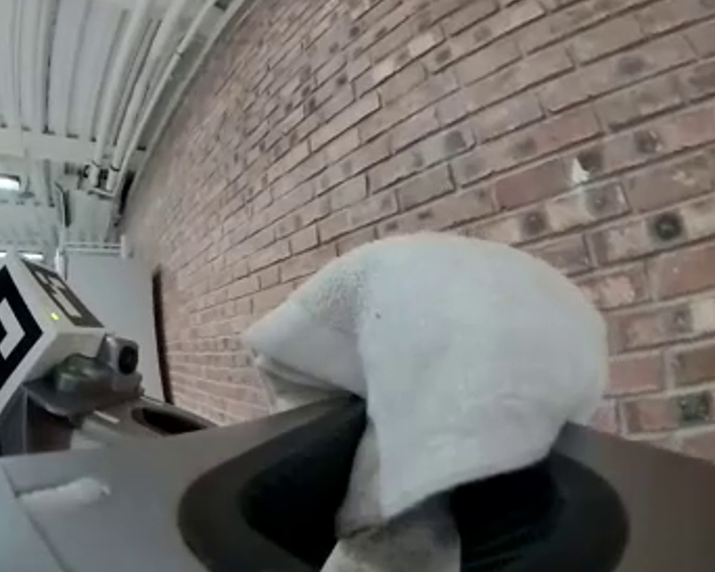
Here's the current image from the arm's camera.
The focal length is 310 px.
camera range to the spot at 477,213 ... 46.7 centimeters
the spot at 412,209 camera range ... 55.8 centimeters
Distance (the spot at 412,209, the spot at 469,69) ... 27.5 centimeters
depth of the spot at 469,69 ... 45.1 centimeters
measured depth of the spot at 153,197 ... 216.3 centimeters
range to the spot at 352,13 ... 65.0 centimeters
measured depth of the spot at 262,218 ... 94.1 centimeters
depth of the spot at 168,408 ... 19.3 centimeters
